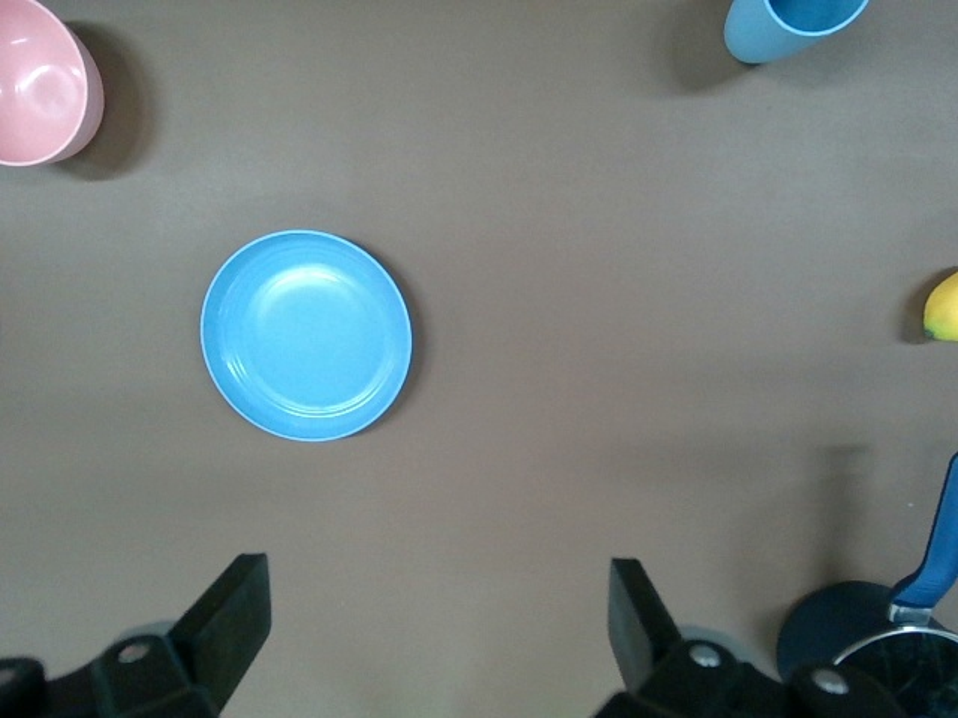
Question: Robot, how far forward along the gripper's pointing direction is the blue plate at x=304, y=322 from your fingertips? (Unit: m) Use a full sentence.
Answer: The gripper's remaining advance to be level with the blue plate at x=304, y=322 is 0.401 meters.

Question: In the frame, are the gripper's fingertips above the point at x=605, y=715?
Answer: Yes.

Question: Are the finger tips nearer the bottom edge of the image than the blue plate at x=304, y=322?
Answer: Yes.

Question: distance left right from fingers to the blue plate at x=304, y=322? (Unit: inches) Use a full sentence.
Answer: Lining my fingers up with the blue plate at x=304, y=322 takes a sideways move of 6.1 inches left.

